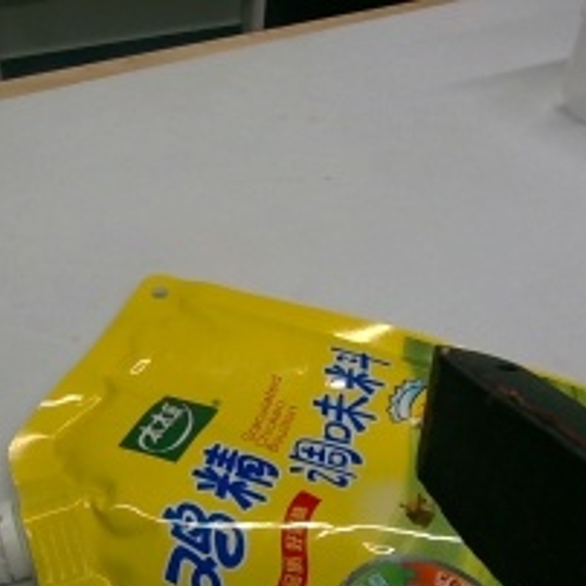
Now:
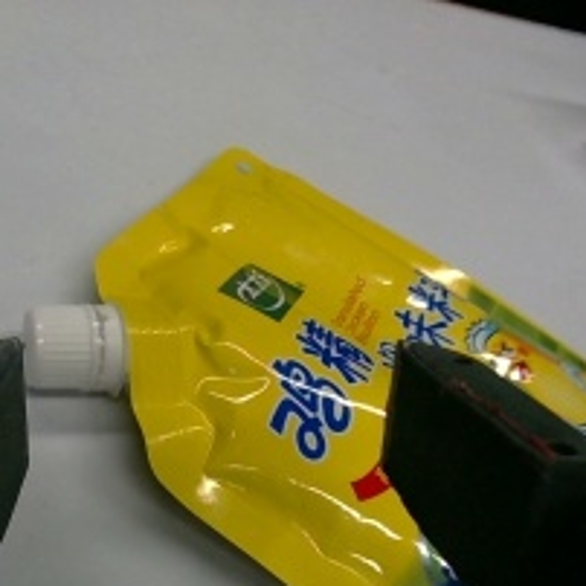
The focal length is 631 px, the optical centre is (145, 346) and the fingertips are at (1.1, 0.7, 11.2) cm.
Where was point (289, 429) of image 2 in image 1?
[184, 577]
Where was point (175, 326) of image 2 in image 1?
[71, 500]
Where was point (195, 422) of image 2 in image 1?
out of view
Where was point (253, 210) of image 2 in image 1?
[168, 336]
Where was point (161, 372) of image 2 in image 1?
[62, 550]
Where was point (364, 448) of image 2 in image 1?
[260, 577]
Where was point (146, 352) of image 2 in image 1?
[45, 535]
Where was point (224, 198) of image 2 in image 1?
[140, 334]
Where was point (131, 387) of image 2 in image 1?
[37, 572]
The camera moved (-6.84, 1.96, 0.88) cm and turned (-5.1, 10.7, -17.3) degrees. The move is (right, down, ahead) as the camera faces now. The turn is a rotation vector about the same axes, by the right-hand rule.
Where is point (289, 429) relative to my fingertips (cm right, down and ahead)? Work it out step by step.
Match in image 1: (184, 577)
Lens distortion: small
Without the rotation = (184, 577) rotated by (5.1, -10.7, 17.3) degrees = (6, 502)
Shift in x = 6 − 289 = -283 px
Pixels from centre = 6 − 145 = -139 px
Depth = (focal length × move right − pixels from centre × move ahead) / shift = (631 × (-6.84) − (-139) × 0.88) / (-283) = (-4316.04 − (-122.32)) / (-283) = -4193.72 / (-283) = 14.8 cm
Right of the camera = (x − centre x) × depth / focal length = (289 − 145) × 14.8 / 631 = 3.4 cm
Down from the camera = (y − centre y) × depth / focal length = (429 − 346) × 14.8 / 631 = 1.9 cm
Offset = (right, down, depth) − fingertips = (3.4, 1.9, 14.8) − (1.1, 0.7, 11.2) = (2.3, 1.2, 3.6) cm
Between the fingers? no
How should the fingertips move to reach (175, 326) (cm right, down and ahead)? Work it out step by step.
Match in image 1: (71, 500)
Lens distortion: small
Without the rotation = (71, 500) rotated by (5.1, -10.7, 17.3) degrees = (-85, 400)
Shift in x = -85 − 175 = -260 px
Pixels from centre = -85 − 145 = -230 px
Depth = (focal length × move right − pixels from centre × move ahead) / shift = (631 × (-6.84) − (-230) × 0.88) / (-260) = (-4316.04 − (-202.4)) / (-260) = -4113.64 / (-260) = 15.8 cm
Right of the camera = (x − centre x) × depth / focal length = (175 − 145) × 15.8 / 631 = 0.8 cm
Down from the camera = (y − centre y) × depth / focal length = (326 − 346) × 15.8 / 631 = -0.5 cm
Offset = (right, down, depth) − fingertips = (0.8, -0.5, 15.8) − (1.1, 0.7, 11.2) = (-0.3, -1.2, 4.6) cm
Between the fingers? no
